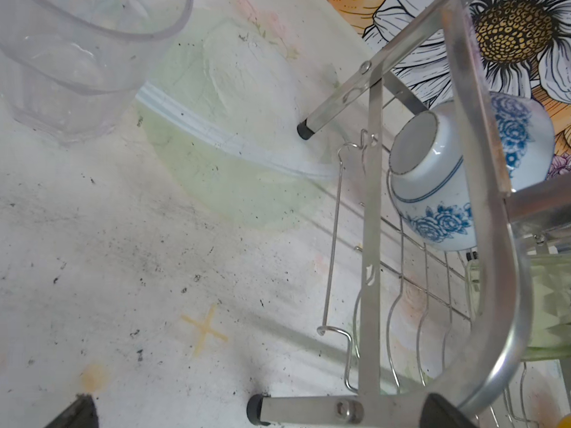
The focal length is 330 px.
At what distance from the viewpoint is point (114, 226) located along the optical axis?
0.18 meters

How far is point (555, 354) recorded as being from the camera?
0.27 meters

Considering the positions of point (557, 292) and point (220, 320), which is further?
point (557, 292)

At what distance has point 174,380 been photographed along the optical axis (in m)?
0.17

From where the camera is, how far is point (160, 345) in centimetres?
17.5

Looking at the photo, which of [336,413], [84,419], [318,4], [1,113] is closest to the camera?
[84,419]

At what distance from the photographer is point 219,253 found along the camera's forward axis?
0.714ft

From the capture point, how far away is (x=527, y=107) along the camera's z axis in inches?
9.02

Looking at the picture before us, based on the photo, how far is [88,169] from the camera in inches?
7.10

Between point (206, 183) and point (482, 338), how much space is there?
17.9 cm

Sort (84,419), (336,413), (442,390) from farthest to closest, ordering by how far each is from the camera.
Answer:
1. (336,413)
2. (442,390)
3. (84,419)

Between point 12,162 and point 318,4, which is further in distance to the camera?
point 318,4

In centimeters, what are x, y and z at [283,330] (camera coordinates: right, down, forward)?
(-0.3, 7.8, 23.2)

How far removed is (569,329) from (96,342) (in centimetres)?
33.0

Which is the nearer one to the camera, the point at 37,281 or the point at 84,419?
the point at 84,419

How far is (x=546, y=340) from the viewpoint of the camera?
0.27 metres

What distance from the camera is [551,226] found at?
0.12 metres

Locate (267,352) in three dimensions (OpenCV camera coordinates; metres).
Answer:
(-0.013, 0.087, 0.217)

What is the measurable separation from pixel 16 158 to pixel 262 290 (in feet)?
0.53

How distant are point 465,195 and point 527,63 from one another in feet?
1.38

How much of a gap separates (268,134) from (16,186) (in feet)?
0.61

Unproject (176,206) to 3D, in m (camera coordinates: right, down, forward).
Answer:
(-0.072, -0.004, 0.209)

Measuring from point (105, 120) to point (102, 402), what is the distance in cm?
13.8
